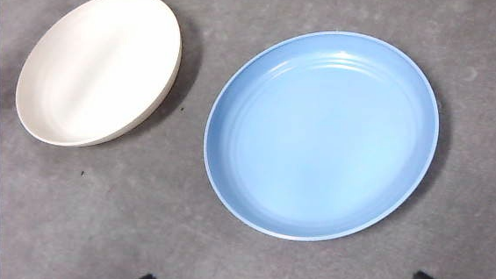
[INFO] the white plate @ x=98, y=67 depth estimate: 0.45 m
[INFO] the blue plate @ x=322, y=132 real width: 0.20 m
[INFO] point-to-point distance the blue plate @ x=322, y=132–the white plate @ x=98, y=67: 0.28 m
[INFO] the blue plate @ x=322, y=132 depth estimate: 0.35 m
